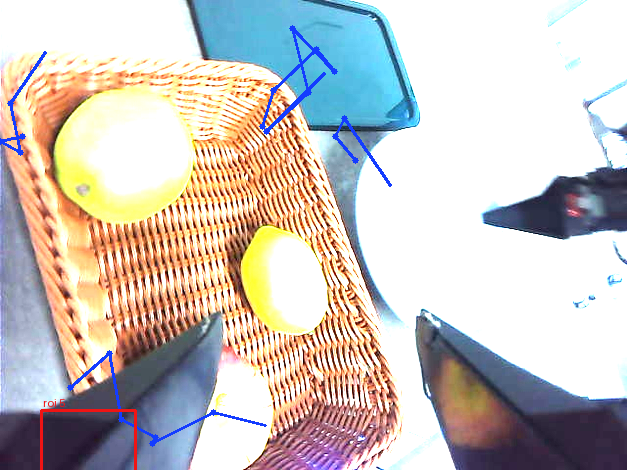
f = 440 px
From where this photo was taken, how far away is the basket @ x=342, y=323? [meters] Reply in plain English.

Judging by eye, the basket @ x=342, y=323 is 0.333 m from the camera.

